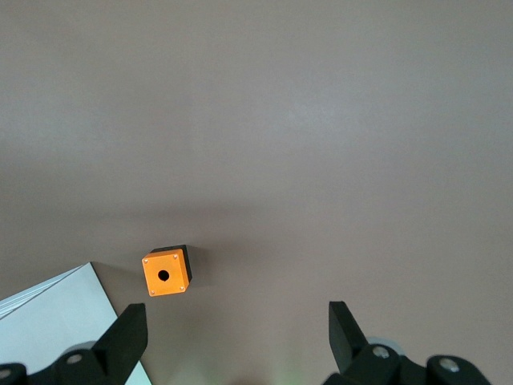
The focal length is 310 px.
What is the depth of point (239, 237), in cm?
64.3
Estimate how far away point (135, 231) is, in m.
0.645
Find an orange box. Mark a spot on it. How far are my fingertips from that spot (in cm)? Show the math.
Where the fingertips would meet: pixel (237, 306), depth ≈ 16.4 cm
Orange box: pixel (166, 266), depth ≈ 59.1 cm
Ahead = object depth - fingertip depth = 59.1 - 16.4 = 42.7 cm
Right of the fingertips ≈ -16.5 cm
Down from the fingertips ≈ 7.9 cm
Straight-line distance = √(ahead² + right² + down²) = √(42.7² + (-16.5)² + 7.9²) = 46.5 cm
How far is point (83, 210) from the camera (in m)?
0.642
